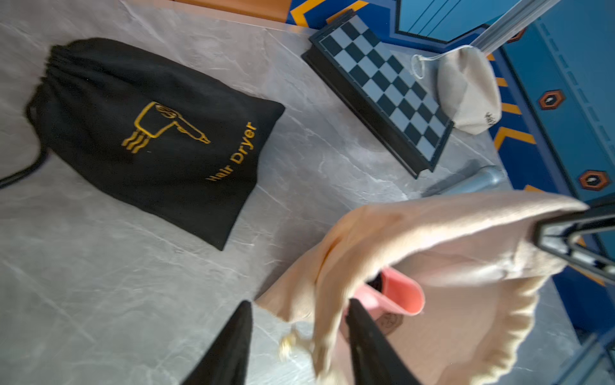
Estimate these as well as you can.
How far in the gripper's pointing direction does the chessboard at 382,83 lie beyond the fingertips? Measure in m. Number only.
0.39

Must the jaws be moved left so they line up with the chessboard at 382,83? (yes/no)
No.

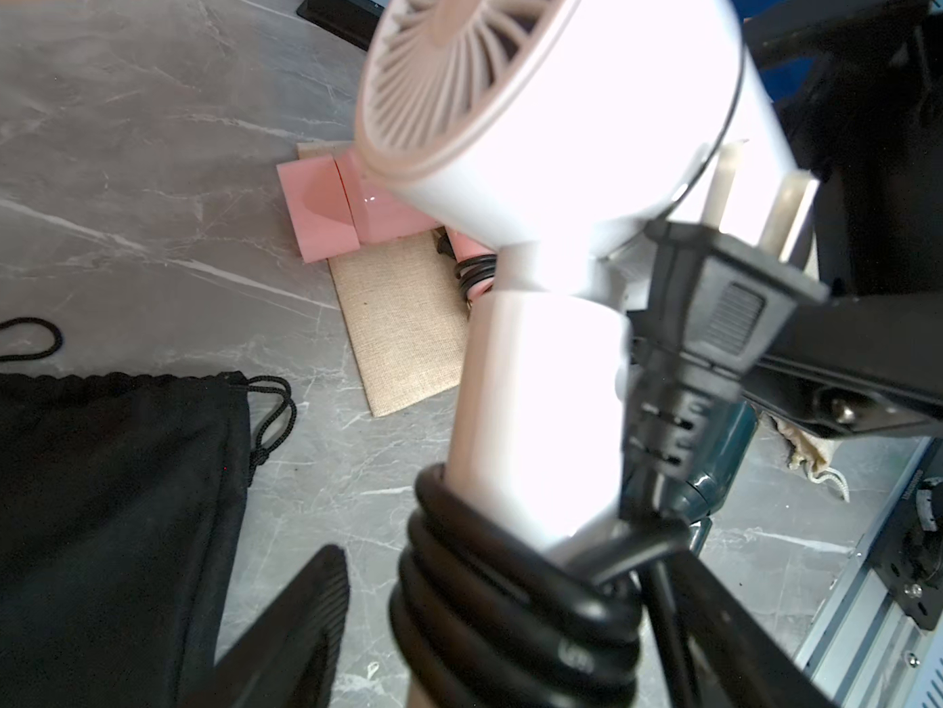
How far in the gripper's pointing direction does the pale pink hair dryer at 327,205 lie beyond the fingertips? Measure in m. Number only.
0.25

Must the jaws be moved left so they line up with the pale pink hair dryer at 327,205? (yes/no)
Yes.

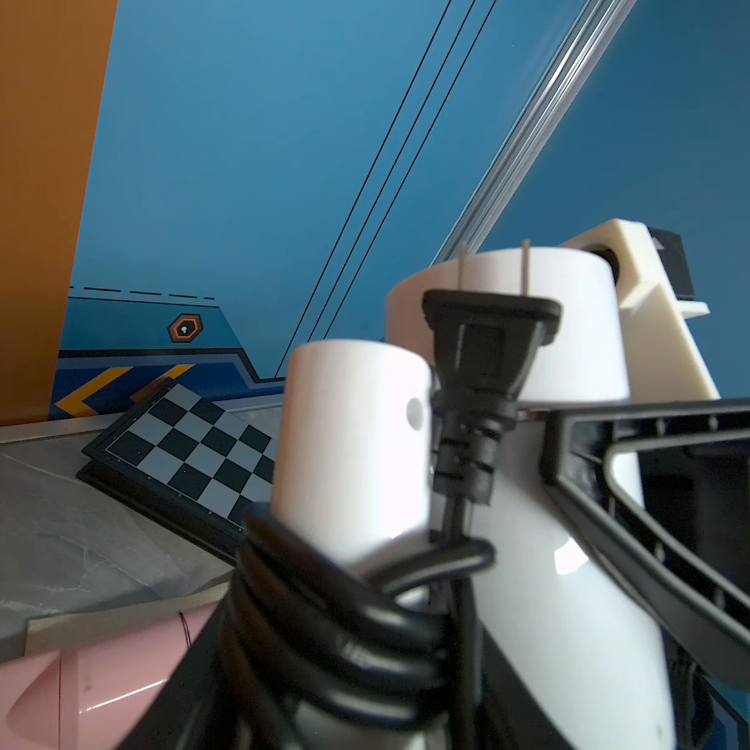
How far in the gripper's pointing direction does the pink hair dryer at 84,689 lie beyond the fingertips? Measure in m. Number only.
0.09

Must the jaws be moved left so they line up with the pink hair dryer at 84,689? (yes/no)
Yes.

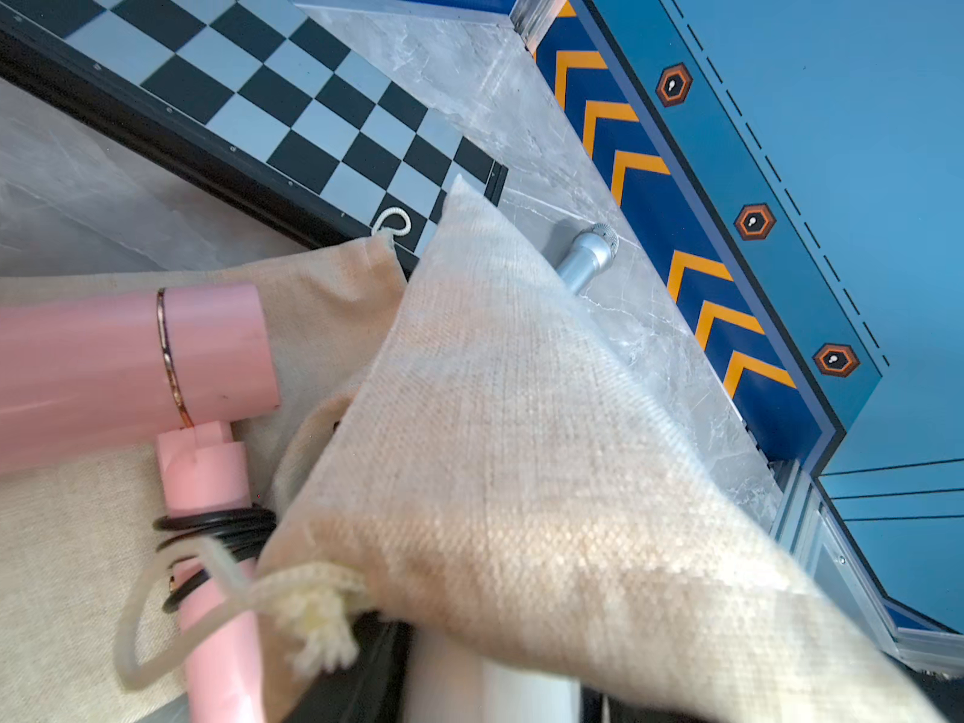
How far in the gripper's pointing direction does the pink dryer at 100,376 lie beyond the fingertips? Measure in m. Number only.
0.08

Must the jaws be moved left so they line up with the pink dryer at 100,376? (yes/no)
Yes.

